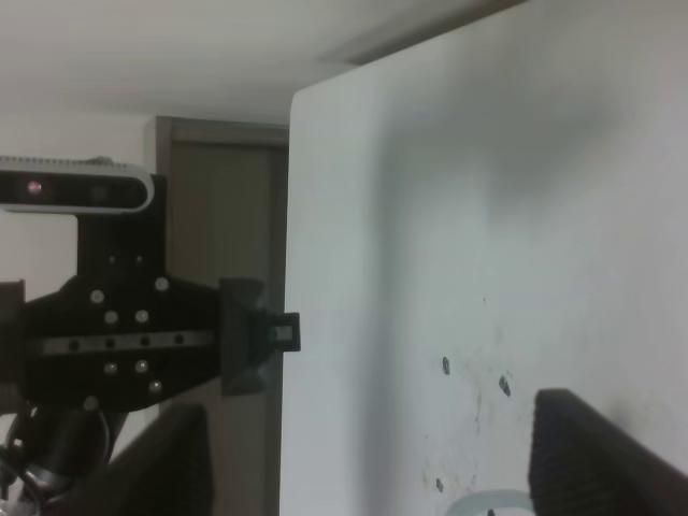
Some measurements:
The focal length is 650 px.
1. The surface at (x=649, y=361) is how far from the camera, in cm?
About 27.8 cm.
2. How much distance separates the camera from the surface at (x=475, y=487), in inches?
The surface at (x=475, y=487) sits about 15.6 in away.
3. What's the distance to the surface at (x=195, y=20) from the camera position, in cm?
Depth: 50.7 cm.
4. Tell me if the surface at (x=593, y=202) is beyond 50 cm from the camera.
no
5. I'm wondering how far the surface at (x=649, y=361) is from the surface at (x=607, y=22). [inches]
approx 6.2 in
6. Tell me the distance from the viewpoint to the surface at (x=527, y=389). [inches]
13.9 in or so.
